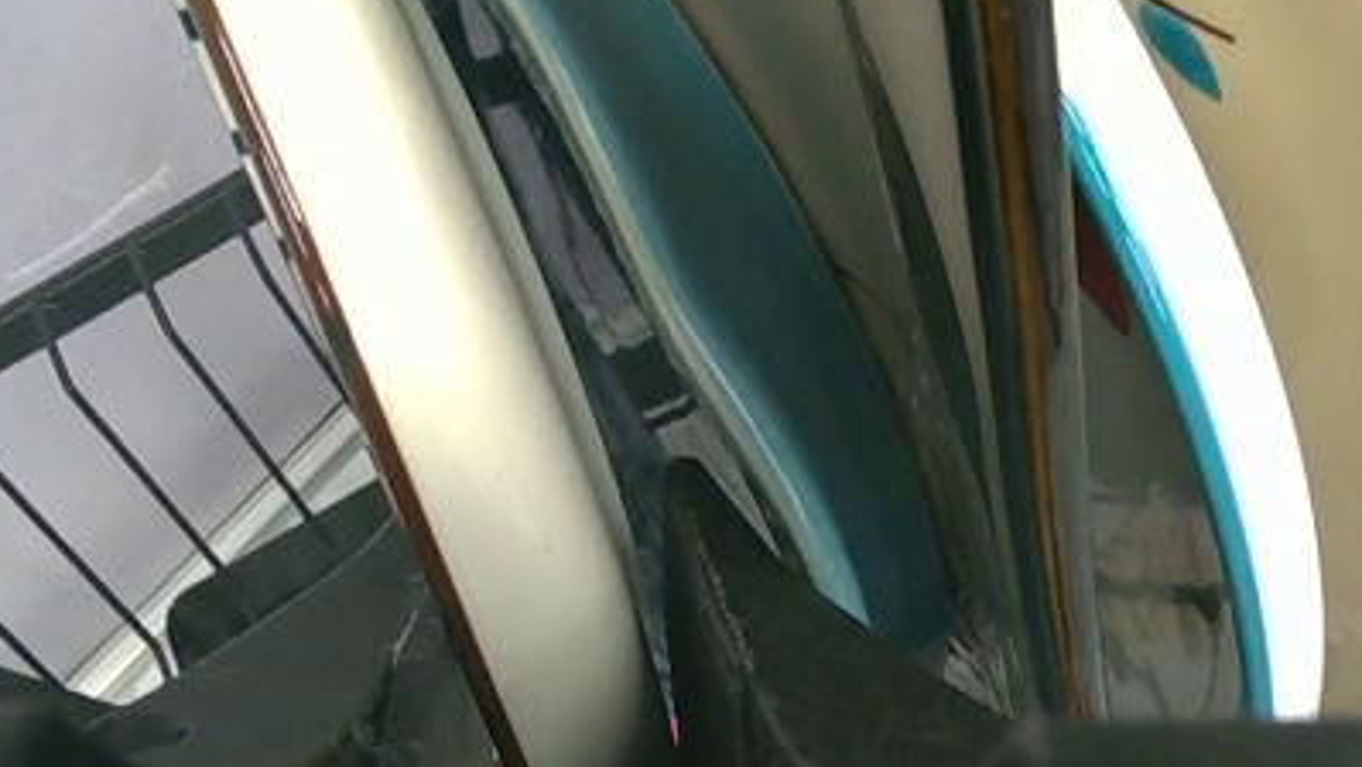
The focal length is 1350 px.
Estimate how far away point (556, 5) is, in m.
0.121
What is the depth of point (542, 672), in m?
0.096
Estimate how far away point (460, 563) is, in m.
0.092
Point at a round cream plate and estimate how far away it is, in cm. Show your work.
Position in the image: (378, 179)
Endpoints: (272, 209), (466, 124)
Span in pixels = sqrt((466 - 272)^2 + (209 - 124)^2) = 212 px
Physical span: about 1.5 cm
Depth = focal length * physical span / span in pixels = 1350 * 1.5 / 212 = 9.6 cm
